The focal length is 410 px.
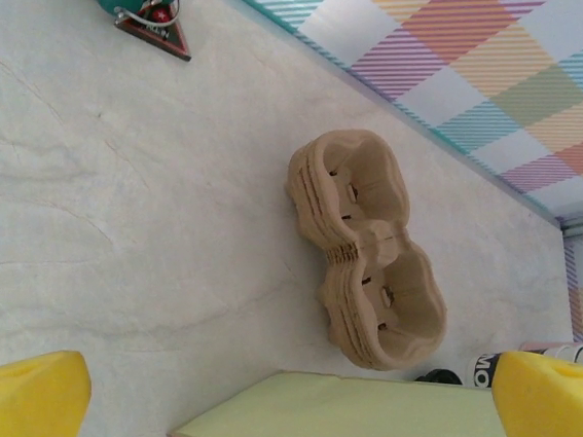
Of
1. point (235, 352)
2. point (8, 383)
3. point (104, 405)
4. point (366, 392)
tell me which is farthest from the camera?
point (235, 352)

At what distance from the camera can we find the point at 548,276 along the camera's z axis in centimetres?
69.4

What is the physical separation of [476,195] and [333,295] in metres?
0.385

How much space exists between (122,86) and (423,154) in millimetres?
399

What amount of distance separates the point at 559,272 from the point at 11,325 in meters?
0.812

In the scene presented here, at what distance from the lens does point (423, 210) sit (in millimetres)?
535

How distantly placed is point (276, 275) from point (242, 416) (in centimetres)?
13.8

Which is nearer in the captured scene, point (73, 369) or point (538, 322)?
point (73, 369)

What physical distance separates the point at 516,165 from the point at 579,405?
70.0 cm

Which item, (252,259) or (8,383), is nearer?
(8,383)

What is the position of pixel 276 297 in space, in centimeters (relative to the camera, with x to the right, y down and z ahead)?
(-1.4, 7.3, 37.4)

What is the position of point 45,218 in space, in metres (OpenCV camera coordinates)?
(-0.175, 0.000, 0.283)

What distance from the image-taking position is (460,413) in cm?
19.8

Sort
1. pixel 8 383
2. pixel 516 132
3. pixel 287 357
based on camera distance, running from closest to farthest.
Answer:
1. pixel 8 383
2. pixel 287 357
3. pixel 516 132

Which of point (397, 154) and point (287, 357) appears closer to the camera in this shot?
point (287, 357)

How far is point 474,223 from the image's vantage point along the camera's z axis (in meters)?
0.599

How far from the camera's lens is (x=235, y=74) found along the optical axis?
1.356 feet

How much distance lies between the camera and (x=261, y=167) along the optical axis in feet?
1.322

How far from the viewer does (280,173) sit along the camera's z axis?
1.359 feet

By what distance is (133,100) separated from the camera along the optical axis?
1.123 feet

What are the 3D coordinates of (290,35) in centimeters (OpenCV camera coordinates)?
(-0.1, -21.9, 48.2)

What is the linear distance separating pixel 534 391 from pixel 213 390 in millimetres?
284

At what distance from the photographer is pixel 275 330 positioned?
1.200 ft
